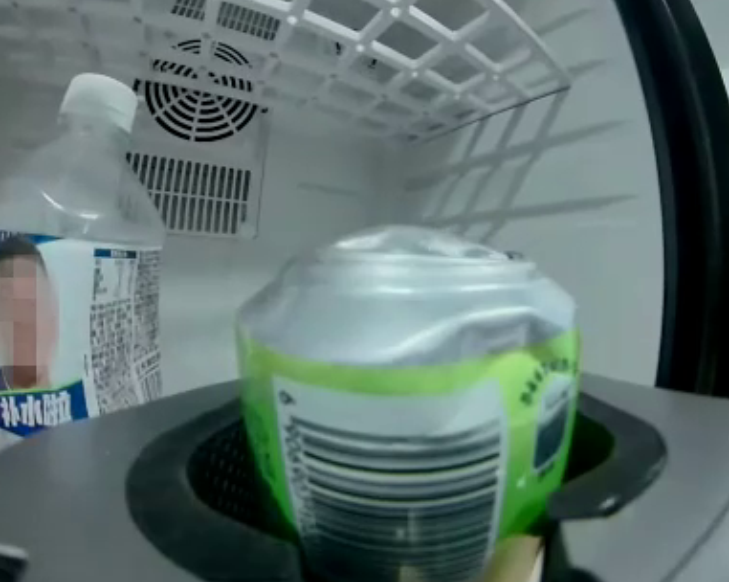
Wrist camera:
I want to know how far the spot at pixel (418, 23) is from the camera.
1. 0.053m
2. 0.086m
2
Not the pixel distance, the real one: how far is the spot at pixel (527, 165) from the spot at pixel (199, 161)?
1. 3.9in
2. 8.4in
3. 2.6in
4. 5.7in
2
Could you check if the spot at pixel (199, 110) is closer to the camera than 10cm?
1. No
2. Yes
1
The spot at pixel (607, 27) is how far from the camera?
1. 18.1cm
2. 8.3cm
2
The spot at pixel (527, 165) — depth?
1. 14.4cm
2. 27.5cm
1
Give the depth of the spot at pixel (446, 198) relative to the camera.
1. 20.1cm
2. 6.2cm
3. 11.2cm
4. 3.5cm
1
